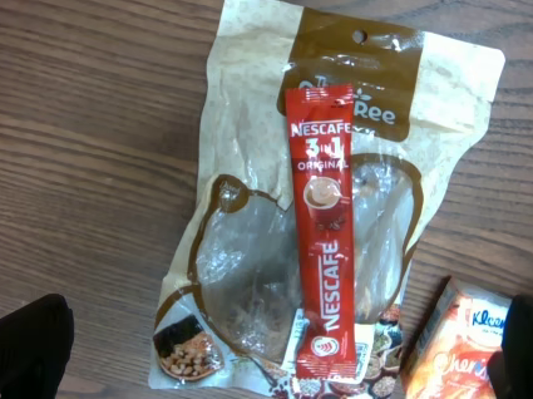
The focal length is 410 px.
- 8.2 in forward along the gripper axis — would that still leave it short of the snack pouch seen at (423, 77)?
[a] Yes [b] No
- b
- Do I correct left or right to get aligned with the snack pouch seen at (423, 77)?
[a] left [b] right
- b
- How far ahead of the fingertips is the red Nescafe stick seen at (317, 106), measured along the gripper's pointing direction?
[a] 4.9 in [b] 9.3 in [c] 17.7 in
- a
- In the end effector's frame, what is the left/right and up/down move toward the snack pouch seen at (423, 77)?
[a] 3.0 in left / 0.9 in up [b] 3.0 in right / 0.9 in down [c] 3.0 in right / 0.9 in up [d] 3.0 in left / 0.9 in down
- c
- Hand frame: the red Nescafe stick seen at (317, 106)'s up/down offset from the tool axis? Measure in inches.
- 0.5 in up.
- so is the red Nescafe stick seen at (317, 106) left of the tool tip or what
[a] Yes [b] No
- b
